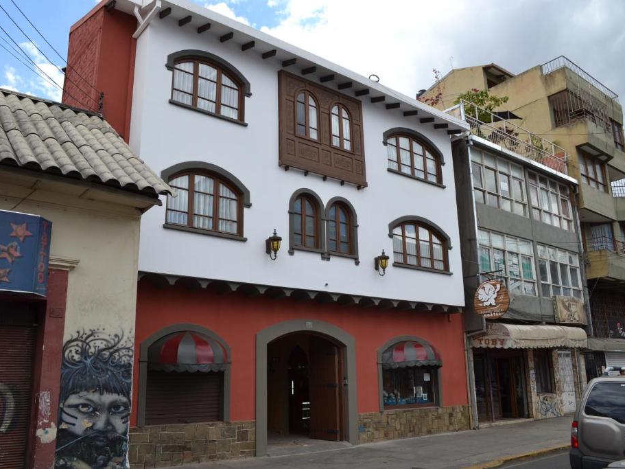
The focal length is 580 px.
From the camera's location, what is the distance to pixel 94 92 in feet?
42.7

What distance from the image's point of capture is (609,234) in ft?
90.7

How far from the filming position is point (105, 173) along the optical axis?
28.5ft

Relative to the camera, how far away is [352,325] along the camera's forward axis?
52.0 ft

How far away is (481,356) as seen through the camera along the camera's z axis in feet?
68.3

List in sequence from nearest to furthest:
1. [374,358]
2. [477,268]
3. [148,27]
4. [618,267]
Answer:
[148,27]
[374,358]
[477,268]
[618,267]

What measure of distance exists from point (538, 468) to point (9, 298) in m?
10.4

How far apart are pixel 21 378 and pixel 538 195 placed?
20567 millimetres

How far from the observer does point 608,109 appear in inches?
1152

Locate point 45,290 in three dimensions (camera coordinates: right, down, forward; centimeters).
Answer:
(-386, 81, 832)

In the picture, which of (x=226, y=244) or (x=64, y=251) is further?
(x=226, y=244)

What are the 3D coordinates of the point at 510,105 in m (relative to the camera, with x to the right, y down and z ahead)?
(10.03, -6.55, 29.48)

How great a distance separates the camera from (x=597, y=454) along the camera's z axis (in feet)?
27.1

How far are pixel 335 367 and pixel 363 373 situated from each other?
853 millimetres

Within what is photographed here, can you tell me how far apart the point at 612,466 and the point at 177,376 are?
9098 millimetres

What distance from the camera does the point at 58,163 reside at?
850cm

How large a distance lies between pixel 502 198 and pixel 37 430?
17865mm

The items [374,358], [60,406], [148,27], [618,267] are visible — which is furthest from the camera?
[618,267]

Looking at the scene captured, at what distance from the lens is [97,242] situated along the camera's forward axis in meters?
9.06

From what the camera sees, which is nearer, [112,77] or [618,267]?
[112,77]

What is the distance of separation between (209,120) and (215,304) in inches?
169

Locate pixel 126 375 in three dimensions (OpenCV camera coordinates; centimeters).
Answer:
(-291, 221, 901)
